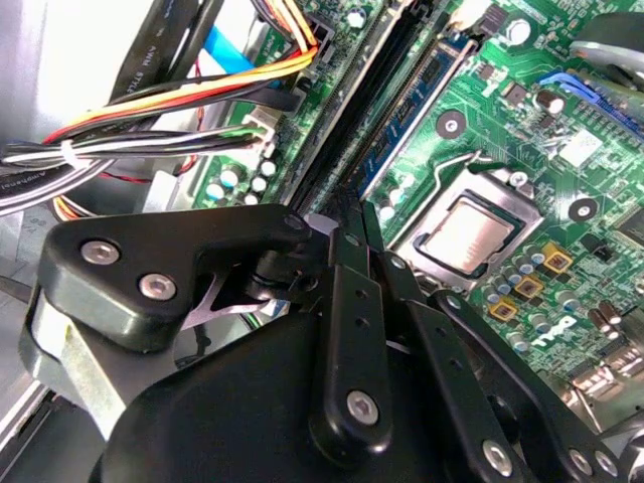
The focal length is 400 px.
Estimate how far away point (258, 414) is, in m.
0.063
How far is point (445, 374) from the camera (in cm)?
8.1
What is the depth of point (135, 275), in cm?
7.4
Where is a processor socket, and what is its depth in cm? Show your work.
Position in the image: (459, 238)
Edge pixels: (427, 273), (507, 186)
Size in pixels = sqrt((507 - 427)^2 + (273 - 186)^2) = 118 px
Actual size: about 5.5 cm
Distance from the camera = focal length * actual size / size in pixels = 400 * 5.5 / 118 = 18.6 cm
